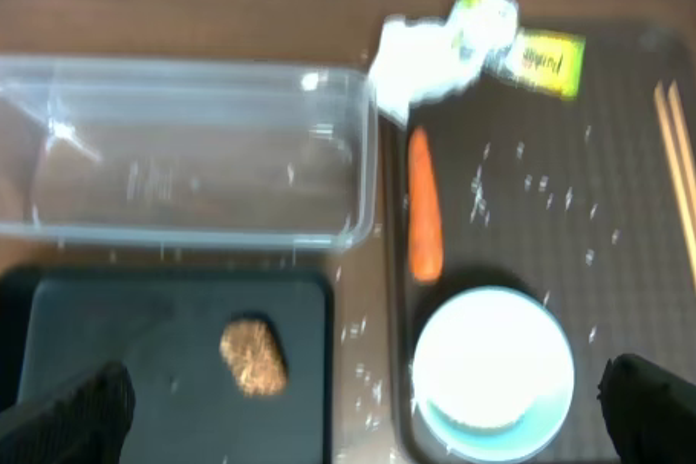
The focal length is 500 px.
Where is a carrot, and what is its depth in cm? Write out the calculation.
Pixel: (424, 210)
Endpoints: (417, 129), (428, 282)
Apparent span = sqrt((428 - 417)^2 + (282 - 129)^2) = 153 px
Real span ≈ 13.7 cm
Distance = focal length * real span / apparent span = 500 * 13.7 / 153 = 44.8 cm
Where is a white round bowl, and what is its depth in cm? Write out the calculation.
Pixel: (493, 357)
Endpoints: (412, 375), (572, 375)
Apparent span = 572 - 412 = 160 px
Real span ≈ 12.0 cm
Distance = focal length * real span / apparent span = 500 * 12.0 / 160 = 37.5 cm
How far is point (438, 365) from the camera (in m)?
0.393
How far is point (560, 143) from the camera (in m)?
0.462
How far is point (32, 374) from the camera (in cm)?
40.3
